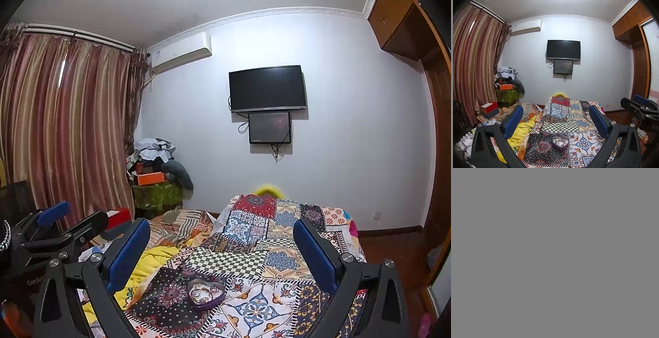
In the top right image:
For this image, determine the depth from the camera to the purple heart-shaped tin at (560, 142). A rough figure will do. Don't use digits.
Thirty-five centimetres
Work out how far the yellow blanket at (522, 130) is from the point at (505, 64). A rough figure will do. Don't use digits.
One hundred ninety-three centimetres
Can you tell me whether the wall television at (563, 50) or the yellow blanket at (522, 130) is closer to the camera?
The yellow blanket
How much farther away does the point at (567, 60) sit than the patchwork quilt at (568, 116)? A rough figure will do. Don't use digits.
Eighty-three centimetres
